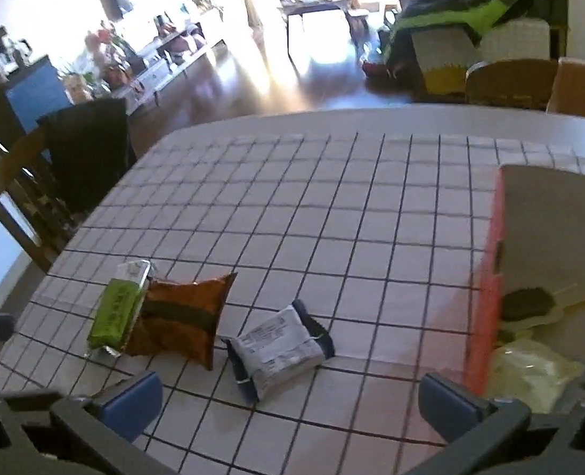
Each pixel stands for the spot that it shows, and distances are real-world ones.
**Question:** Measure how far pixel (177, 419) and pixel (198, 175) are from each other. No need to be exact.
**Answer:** 0.36 metres.

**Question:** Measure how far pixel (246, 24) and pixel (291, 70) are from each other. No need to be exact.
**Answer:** 1.71 metres.

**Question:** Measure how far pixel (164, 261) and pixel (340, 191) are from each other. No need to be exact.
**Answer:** 0.22 metres.

